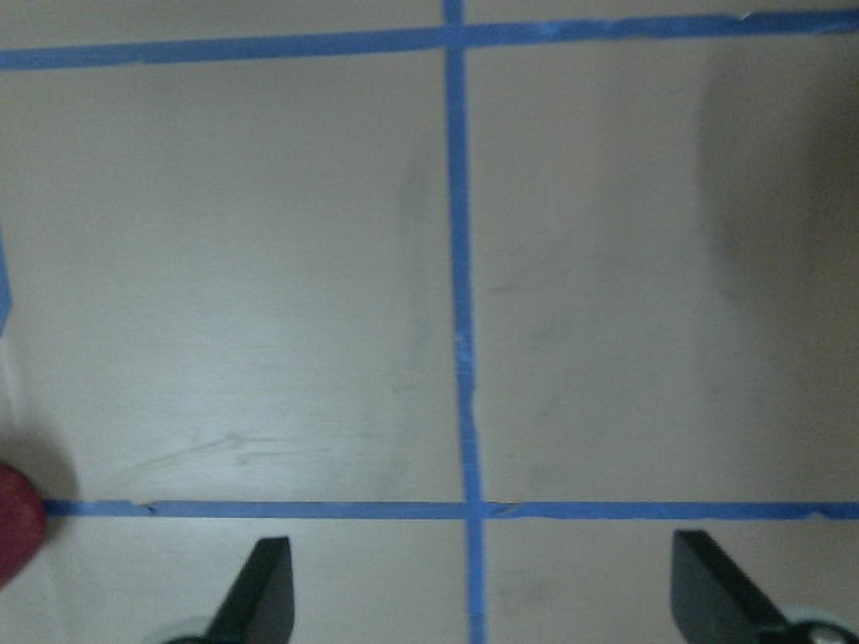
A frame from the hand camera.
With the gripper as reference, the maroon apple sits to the left.
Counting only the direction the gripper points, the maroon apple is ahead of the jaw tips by 17.1 cm.
